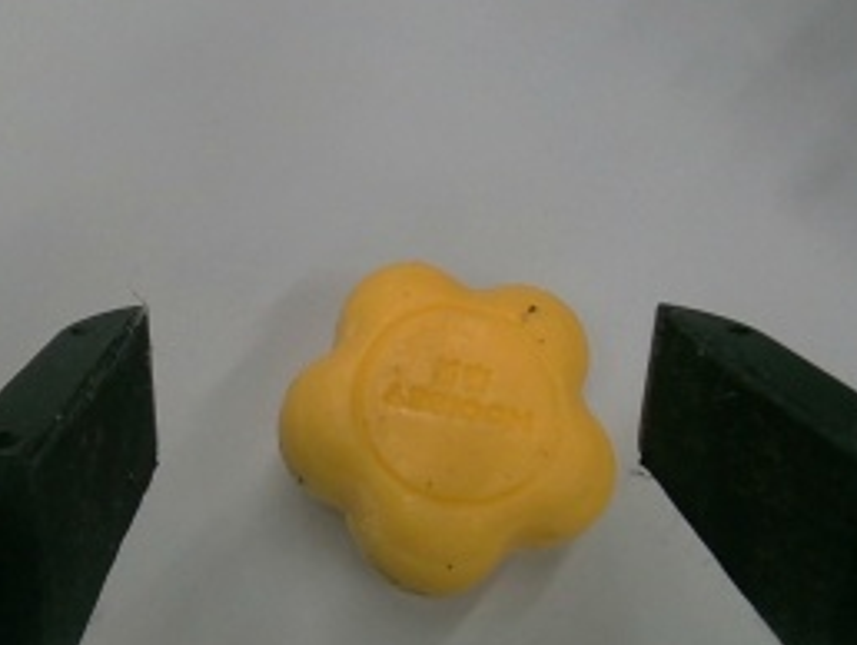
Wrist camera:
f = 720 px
Question: In the real world, how wide is the yellow soap at 453,447?
Answer: 5.9cm

Question: Camera-to-yellow soap at 453,447 range?
Answer: 12.7cm

